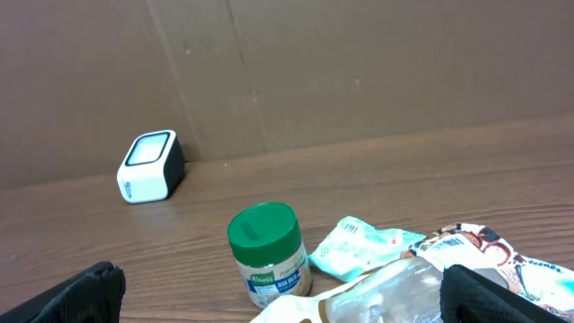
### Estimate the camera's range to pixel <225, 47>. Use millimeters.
About 577 mm.

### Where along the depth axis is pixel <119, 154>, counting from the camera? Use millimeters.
About 722 mm.

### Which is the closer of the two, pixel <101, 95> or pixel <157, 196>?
Pixel <157, 196>.

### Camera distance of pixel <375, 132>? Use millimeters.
About 609 mm.

